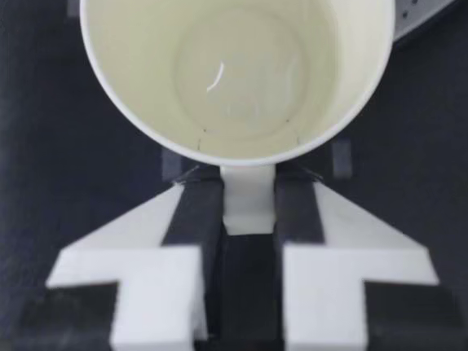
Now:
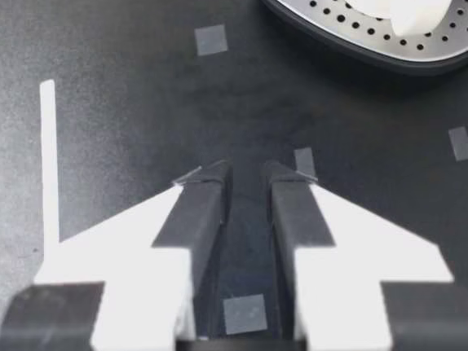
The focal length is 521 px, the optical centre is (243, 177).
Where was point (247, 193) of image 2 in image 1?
[103, 187]
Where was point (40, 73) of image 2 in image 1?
out of view
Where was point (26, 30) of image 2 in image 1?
out of view
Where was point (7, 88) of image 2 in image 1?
out of view
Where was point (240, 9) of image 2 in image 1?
out of view
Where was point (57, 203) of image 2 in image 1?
out of view
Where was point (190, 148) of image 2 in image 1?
[45, 128]
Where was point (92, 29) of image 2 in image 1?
out of view
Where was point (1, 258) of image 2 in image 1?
out of view
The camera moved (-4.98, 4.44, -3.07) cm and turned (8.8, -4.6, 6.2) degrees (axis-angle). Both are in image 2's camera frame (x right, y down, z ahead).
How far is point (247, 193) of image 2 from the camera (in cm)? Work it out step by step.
Match in image 1: (103, 187)
Lens distortion: small
Without the rotation = (103, 187) rotated by (-8.8, 4.6, -6.2) degrees = (151, 280)
Shift in x = 151 - 247 = -96 px
Pixels from centre = 151 - 243 = -92 px
Depth = (focal length * move right - pixels from centre * move ahead) / shift = (521 * (-4.98) - (-92) * (-3.07)) / (-96) = (-2594.58 - 282.44) / (-96) = -2877.02 / (-96) = 30.0 cm
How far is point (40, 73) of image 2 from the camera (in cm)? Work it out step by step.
Match in image 1: out of view, so can't triangulate
Estimated depth ≈ 33.4 cm
